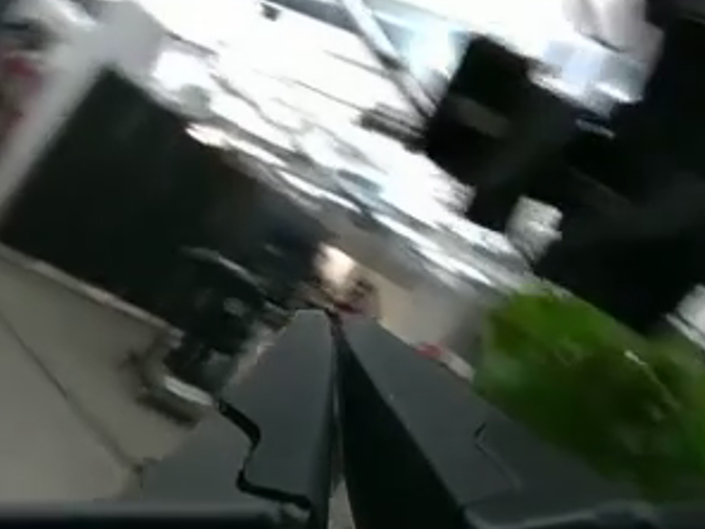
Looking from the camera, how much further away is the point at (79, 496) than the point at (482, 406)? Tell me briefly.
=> Around 282 cm, I think.
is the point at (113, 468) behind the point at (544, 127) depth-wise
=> Yes
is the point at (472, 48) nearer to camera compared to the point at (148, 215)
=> Yes
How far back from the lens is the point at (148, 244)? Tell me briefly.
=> 470 cm, roughly.
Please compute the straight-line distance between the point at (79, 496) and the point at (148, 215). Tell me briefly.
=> Roughly 216 cm in a straight line.
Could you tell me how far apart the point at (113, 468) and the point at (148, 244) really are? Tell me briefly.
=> About 171 cm apart.
